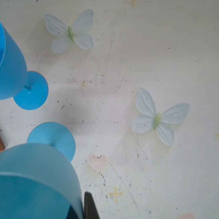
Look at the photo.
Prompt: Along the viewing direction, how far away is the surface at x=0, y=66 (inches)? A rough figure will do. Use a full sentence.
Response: The camera sees the surface at x=0, y=66 at a depth of 5in.

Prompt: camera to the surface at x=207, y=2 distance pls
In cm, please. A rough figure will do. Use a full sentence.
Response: The surface at x=207, y=2 lies at roughly 35cm from the camera.

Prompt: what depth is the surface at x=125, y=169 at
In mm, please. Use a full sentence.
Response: Along the camera's viewing axis, the surface at x=125, y=169 is 293mm out.

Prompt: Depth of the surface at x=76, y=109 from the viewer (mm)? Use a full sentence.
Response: The distance from the camera to the surface at x=76, y=109 is 290mm.

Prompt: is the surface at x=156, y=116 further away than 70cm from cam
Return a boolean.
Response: false

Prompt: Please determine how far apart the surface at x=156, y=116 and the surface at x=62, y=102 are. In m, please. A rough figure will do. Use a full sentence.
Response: The real-world distance between the surface at x=156, y=116 and the surface at x=62, y=102 is approximately 0.19m.

